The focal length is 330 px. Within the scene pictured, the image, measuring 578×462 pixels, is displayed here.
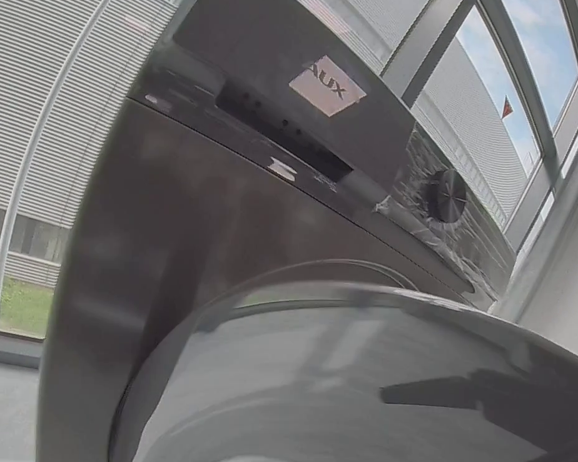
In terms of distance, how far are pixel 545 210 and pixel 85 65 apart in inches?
105.67

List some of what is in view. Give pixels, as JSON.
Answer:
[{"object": "door", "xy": [339, 369]}]

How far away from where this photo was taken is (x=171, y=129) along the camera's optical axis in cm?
21.0

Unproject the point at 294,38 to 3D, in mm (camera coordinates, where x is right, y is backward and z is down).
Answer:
(1, -225, -138)

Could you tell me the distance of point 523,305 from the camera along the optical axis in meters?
1.92

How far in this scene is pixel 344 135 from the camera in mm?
258

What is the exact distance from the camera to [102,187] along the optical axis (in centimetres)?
20.0

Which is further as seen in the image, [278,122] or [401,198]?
[401,198]

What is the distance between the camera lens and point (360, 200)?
0.29 metres

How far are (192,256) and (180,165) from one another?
0.213 feet

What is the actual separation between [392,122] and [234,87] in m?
0.14

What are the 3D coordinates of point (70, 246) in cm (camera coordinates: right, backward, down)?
(-14.4, -19.9, 0.3)

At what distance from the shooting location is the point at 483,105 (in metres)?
1.46

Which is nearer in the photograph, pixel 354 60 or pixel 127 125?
pixel 127 125

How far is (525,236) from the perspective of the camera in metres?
1.96

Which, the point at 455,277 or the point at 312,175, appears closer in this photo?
the point at 312,175

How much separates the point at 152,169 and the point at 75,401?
191 mm

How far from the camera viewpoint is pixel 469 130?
1463mm
